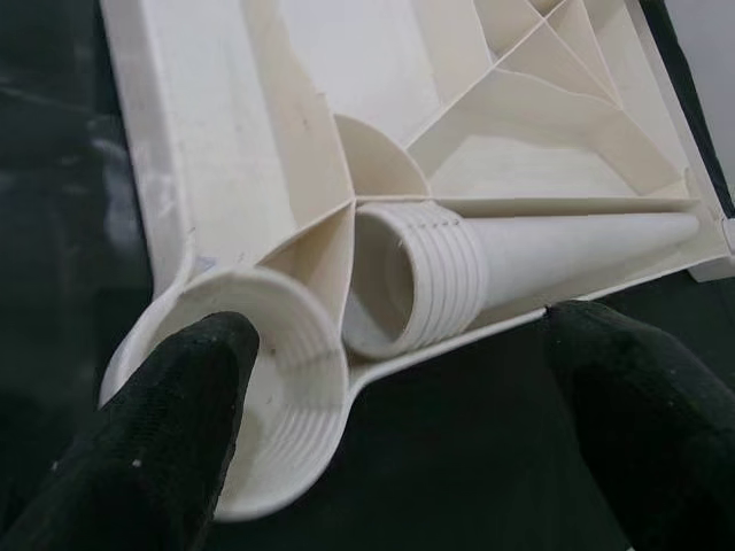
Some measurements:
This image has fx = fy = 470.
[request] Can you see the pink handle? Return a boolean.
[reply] false
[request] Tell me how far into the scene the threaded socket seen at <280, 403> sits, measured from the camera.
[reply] 12.8 cm
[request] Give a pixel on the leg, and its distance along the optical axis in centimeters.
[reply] <517, 270>, 17.0 cm
